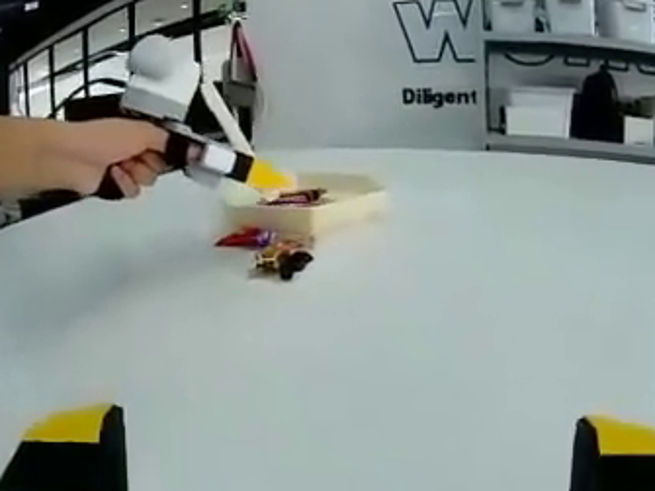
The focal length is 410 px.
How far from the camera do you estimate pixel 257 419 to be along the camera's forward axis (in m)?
0.181

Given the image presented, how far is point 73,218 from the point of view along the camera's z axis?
24.05 inches

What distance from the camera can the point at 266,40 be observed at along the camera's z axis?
8.712 ft

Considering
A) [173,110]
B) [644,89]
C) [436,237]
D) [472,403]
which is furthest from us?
[644,89]

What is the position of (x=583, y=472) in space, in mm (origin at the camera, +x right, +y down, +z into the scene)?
(61, 55, 74)

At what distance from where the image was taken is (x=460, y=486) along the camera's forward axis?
5.28 inches

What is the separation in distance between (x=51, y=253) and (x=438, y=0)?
265.5cm

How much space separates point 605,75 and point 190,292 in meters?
2.448

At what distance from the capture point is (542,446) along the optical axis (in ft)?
0.472

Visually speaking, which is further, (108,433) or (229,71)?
(229,71)

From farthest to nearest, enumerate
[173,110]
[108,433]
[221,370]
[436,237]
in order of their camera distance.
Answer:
[436,237], [173,110], [221,370], [108,433]

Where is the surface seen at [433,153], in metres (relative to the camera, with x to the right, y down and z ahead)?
(0.266, -0.232, 1.002)

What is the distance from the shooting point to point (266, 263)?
35.2 centimetres

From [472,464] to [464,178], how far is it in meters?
0.602

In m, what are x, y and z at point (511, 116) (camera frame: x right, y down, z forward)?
(0.956, -0.670, 1.928)

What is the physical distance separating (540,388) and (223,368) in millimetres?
171

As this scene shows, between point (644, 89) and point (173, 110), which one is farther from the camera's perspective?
point (644, 89)

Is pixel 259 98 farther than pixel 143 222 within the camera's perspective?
Yes

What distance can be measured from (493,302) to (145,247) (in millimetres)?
363

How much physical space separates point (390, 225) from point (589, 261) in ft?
0.707

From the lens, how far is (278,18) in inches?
101.76

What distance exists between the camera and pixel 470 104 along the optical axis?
2440 millimetres

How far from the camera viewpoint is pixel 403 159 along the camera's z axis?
36.46 inches
